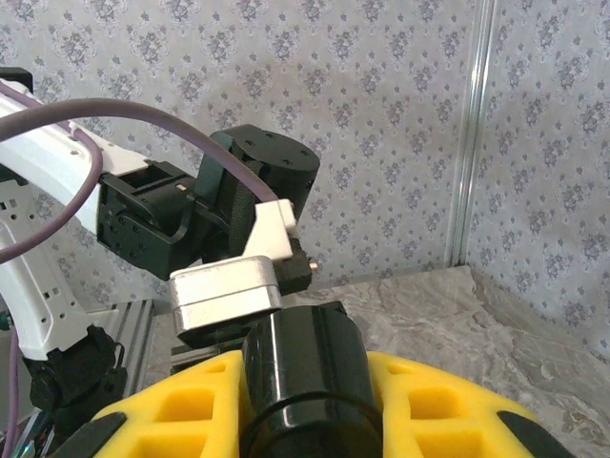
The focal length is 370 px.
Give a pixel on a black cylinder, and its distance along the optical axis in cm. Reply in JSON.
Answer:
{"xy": [295, 348], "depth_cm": 7.3}

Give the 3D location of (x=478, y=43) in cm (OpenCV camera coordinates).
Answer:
(35.3, -38.1, 75.5)

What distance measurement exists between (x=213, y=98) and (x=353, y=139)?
291mm

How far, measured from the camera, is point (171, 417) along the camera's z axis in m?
0.065

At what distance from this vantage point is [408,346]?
63.1 cm

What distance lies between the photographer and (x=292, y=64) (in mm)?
698

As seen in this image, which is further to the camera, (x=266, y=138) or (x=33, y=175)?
(x=33, y=175)

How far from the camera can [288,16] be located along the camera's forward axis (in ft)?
2.189

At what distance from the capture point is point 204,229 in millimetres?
272

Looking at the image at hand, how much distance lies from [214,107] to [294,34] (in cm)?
19.8

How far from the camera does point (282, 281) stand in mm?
155

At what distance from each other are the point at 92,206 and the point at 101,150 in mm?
52

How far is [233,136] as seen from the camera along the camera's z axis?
0.229 meters

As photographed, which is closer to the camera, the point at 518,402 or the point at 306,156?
the point at 306,156

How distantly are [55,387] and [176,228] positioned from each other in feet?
1.039

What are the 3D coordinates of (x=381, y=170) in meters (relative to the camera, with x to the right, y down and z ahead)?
(0.166, -0.130, 0.821)

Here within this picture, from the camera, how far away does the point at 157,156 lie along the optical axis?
0.699m

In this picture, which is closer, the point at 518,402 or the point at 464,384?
the point at 464,384
